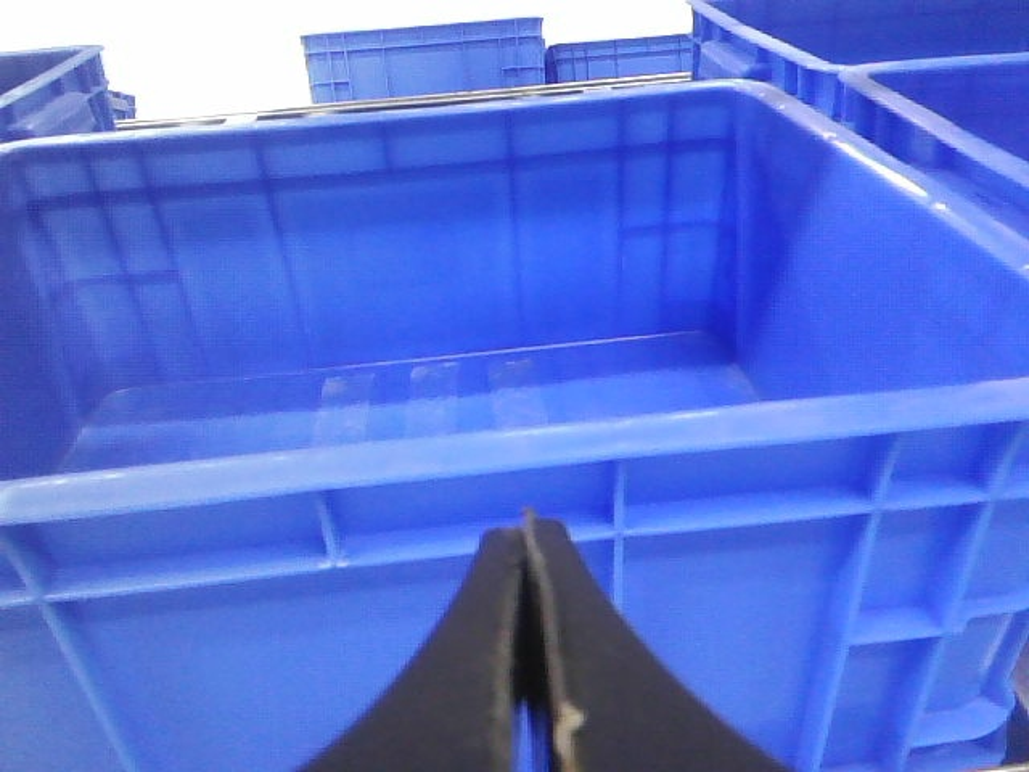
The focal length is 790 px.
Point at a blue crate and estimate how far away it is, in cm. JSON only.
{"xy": [473, 55], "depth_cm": 141.5}
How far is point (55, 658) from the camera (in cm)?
20.0
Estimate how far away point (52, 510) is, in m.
0.171
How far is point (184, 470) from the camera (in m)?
0.177
